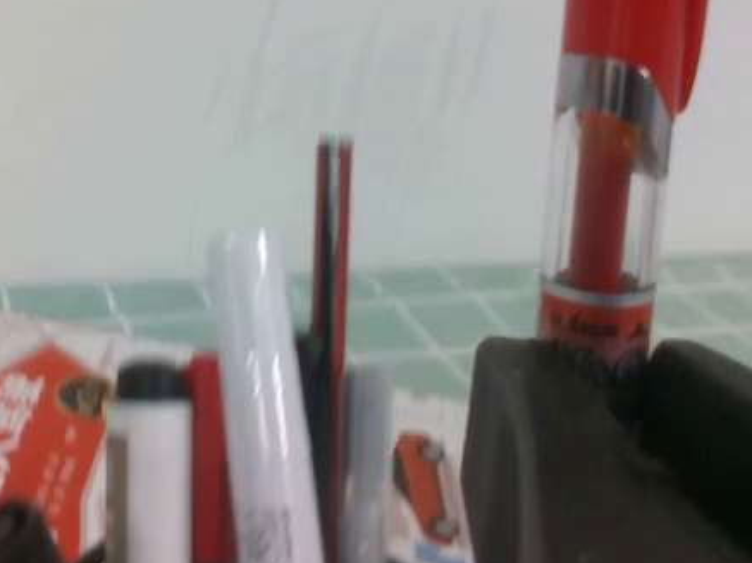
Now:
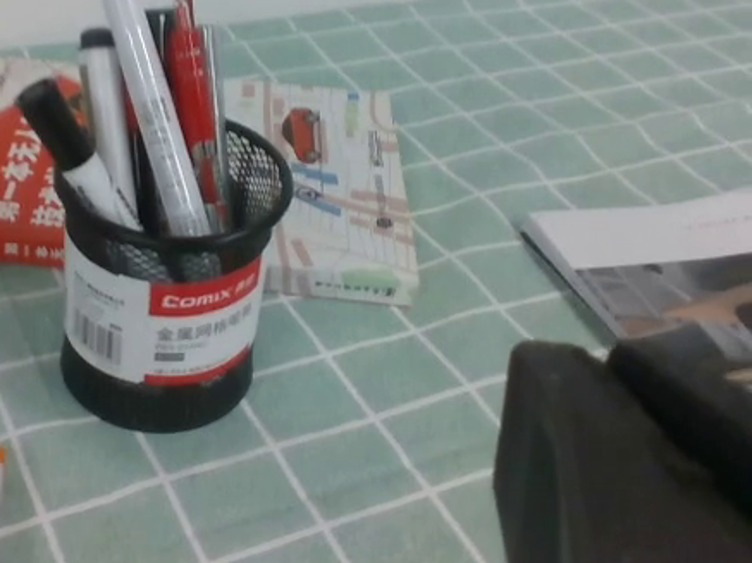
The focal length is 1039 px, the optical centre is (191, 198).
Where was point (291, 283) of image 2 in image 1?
out of view
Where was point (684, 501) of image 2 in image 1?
on the gripper
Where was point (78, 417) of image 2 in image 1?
out of view
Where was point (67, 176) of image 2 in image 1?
out of view
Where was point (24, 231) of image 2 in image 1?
out of view
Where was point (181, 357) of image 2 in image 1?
out of view
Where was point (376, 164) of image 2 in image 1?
hidden
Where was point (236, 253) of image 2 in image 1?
out of view
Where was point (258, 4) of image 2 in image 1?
hidden
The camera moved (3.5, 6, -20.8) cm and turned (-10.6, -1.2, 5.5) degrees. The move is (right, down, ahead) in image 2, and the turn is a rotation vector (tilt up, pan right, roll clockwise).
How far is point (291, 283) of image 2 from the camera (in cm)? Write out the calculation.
In image 1: out of view, so can't triangulate
Depth by eye ≈ 50.0 cm
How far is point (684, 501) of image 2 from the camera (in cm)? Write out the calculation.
In image 1: it moves with the camera, so can't triangulate
Depth by eye ≈ 7.9 cm
